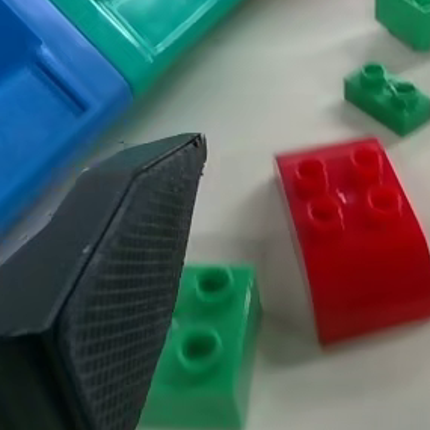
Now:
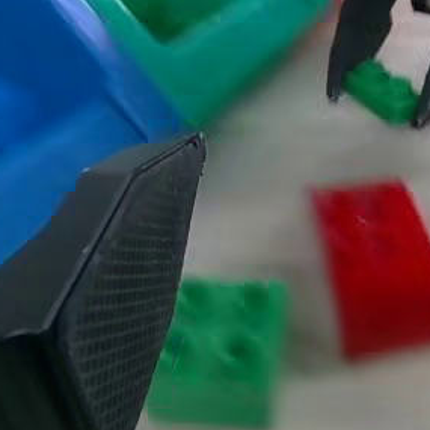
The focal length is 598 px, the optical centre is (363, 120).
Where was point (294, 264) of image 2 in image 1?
[261, 239]
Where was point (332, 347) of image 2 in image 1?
[306, 332]
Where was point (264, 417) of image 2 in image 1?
[234, 417]
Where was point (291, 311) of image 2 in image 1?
[260, 292]
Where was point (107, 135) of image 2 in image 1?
[38, 106]
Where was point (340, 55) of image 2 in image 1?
moved
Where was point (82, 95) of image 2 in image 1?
[7, 60]
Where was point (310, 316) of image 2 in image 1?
[280, 297]
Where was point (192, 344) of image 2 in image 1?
hidden
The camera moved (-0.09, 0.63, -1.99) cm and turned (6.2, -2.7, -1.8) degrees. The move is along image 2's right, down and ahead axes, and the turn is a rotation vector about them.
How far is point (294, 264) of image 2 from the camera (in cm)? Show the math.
Match in image 1: (261, 239)
Lens distortion: small
Without the rotation = (261, 239) rotated by (-6.2, 2.7, 1.8) degrees = (283, 304)
Shift in y = 304 - 264 = 40 px
Pixels from centre = 304 - 120 = 184 px
Depth = (focal length * move down - pixels from centre * move ahead) / shift = (598 * 0.63 - 184 * (-1.99)) / 40 = (376.74 - (-366.16)) / 40 = 742.9 / 40 = 18.6 cm
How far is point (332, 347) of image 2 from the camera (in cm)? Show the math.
Match in image 1: (306, 332)
Lens distortion: small
Without the rotation = (306, 332) rotated by (-6.2, 2.7, 1.8) degrees = (324, 406)
Shift in y = 406 - 347 = 59 px
Pixels from centre = 406 - 120 = 286 px
Depth = (focal length * move down - pixels from centre * move ahead) / shift = (598 * 0.63 - 286 * (-1.99)) / 59 = (376.74 - (-569.14)) / 59 = 945.88 / 59 = 16.0 cm
